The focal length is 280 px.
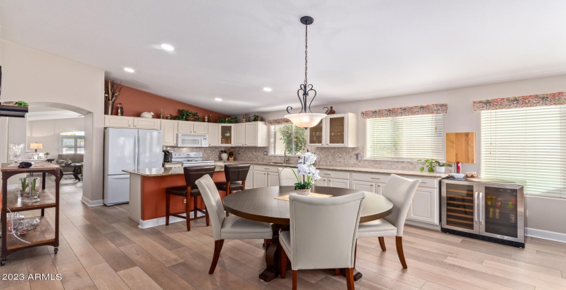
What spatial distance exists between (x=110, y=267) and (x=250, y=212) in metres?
1.63

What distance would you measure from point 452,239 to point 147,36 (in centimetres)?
470

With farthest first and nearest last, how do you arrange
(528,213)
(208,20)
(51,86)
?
1. (51,86)
2. (528,213)
3. (208,20)

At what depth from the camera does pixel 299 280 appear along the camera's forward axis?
2428mm

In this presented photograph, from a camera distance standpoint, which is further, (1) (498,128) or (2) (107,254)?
(1) (498,128)

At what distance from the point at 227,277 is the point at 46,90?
4718 mm

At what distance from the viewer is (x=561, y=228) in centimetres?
343

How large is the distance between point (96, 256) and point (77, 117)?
10908 mm

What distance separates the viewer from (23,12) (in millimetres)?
3379

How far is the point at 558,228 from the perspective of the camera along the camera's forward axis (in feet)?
11.3

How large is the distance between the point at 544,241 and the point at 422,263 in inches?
77.8

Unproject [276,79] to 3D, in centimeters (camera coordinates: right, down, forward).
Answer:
(-11, -106, 447)

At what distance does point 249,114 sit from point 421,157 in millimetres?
4481

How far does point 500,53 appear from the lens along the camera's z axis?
295 cm

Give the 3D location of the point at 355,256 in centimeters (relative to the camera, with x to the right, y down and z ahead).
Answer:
(75, 115, 284)

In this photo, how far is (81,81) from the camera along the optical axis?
511cm

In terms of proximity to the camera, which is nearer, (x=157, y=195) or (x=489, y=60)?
(x=489, y=60)

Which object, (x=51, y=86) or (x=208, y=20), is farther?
(x=51, y=86)

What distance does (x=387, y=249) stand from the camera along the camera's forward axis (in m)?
3.16

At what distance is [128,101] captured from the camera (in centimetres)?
610

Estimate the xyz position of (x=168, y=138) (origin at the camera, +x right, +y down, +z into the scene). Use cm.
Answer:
(-264, -15, 635)

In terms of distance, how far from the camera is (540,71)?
3.34m

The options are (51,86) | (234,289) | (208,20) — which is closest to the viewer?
(234,289)
